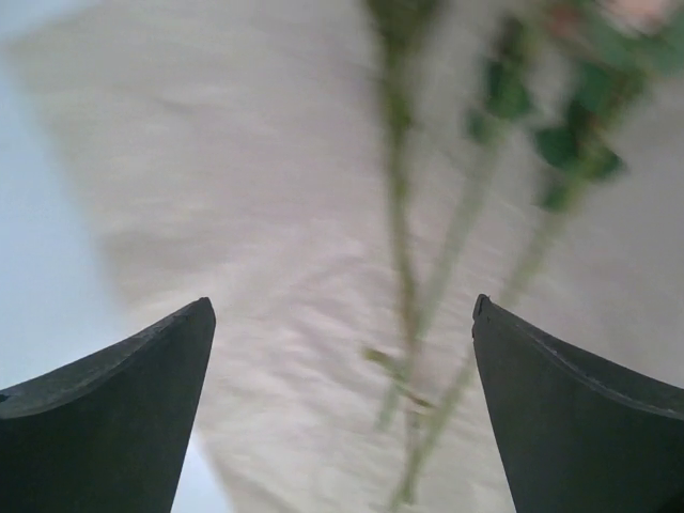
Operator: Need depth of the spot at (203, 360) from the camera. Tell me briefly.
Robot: The spot at (203, 360) sits 0.140 meters from the camera.
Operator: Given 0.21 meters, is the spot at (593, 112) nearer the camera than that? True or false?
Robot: False.
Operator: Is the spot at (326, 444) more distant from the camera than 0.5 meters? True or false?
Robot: False.
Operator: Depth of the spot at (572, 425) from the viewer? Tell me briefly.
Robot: The depth at the spot at (572, 425) is 0.084 meters.
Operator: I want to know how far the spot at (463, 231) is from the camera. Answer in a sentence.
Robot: The range from the camera to the spot at (463, 231) is 0.348 meters.
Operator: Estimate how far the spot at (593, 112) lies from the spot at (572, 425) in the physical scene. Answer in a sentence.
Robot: The estimated distance from the spot at (593, 112) to the spot at (572, 425) is 0.339 meters.
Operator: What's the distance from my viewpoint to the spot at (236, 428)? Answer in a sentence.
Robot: Looking through the camera, the spot at (236, 428) is about 0.344 meters away.
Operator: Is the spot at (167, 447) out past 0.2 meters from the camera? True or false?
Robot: False.
